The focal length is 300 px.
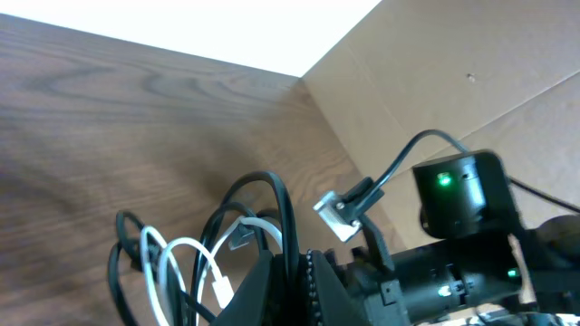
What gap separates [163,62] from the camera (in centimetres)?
49.8

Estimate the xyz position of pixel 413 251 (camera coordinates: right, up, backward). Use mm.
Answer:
(106, -76, -255)

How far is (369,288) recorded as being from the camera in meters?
0.20

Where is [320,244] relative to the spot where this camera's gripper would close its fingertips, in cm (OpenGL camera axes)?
(5.3, -11.6, -45.3)

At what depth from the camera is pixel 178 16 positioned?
47.7 centimetres

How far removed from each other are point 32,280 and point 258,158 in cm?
36.2

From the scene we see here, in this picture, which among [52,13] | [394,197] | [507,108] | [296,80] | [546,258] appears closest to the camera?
[546,258]

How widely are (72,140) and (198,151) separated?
161mm

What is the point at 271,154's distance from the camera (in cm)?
58.9

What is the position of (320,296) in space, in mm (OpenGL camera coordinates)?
(6, -29, -65)

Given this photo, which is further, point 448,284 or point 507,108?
point 507,108

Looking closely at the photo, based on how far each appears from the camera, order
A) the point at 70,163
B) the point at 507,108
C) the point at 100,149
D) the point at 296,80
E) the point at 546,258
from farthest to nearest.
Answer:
the point at 296,80 > the point at 507,108 > the point at 100,149 > the point at 70,163 > the point at 546,258

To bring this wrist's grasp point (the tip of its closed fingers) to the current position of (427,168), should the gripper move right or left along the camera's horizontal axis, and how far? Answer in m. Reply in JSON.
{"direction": "right", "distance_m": 0.112}

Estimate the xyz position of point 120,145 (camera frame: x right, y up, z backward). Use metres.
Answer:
(-0.210, 0.022, -0.359)

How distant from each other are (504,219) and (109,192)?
1.235 ft

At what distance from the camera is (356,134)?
86.1cm

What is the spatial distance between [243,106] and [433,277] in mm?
479

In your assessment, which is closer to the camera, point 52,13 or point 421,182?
point 421,182

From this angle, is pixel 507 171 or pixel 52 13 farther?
pixel 507 171

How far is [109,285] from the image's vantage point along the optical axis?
271mm

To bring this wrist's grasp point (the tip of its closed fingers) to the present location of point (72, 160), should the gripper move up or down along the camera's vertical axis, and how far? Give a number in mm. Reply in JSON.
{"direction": "up", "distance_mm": 37}

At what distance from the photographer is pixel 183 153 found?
426 millimetres

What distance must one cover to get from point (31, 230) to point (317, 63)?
2.614ft

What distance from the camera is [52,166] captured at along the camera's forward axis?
0.29 m

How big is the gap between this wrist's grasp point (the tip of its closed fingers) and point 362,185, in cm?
16.3

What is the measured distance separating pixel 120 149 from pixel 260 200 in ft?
0.73

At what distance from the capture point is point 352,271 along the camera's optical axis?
23.2 cm
